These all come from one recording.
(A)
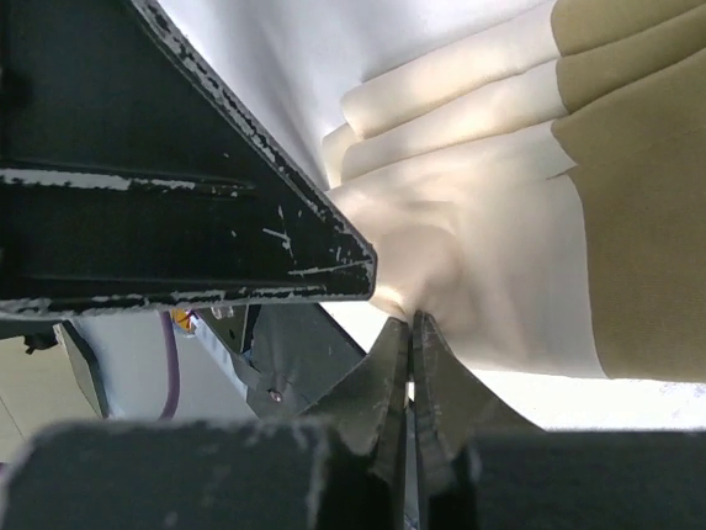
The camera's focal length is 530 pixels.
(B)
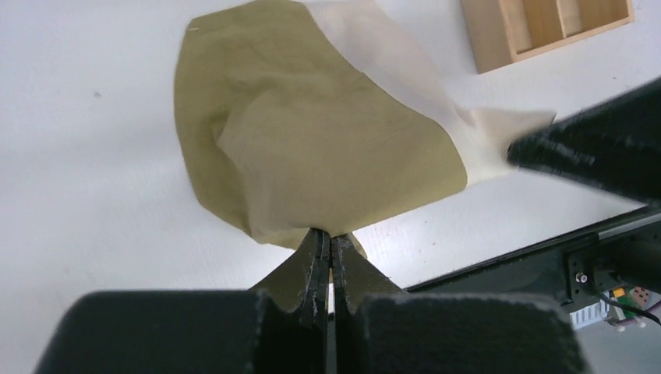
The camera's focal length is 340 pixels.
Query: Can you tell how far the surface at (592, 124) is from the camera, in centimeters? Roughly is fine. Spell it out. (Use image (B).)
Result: fifteen centimetres
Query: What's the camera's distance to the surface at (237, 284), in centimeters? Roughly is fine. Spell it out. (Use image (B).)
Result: thirty-five centimetres
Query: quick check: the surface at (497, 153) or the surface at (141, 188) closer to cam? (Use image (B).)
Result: the surface at (497, 153)
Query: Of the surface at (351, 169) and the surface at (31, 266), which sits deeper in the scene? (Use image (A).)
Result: the surface at (351, 169)
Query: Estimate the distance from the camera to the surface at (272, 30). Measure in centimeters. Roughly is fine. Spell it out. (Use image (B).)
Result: thirty-two centimetres
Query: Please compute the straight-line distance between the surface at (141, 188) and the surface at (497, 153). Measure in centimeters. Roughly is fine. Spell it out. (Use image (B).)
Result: thirty-one centimetres
